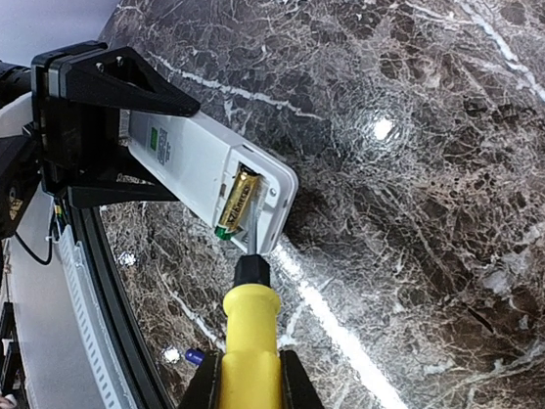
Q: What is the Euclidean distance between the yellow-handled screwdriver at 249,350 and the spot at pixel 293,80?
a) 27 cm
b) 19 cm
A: b) 19 cm
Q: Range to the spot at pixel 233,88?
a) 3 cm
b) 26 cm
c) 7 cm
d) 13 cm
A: b) 26 cm
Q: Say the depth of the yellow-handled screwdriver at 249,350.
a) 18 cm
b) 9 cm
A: b) 9 cm
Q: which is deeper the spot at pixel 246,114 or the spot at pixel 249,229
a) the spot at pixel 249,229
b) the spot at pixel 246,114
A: b) the spot at pixel 246,114
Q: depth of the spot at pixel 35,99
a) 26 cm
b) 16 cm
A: b) 16 cm
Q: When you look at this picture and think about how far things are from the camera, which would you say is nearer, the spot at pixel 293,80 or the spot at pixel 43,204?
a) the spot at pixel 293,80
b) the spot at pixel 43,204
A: a) the spot at pixel 293,80
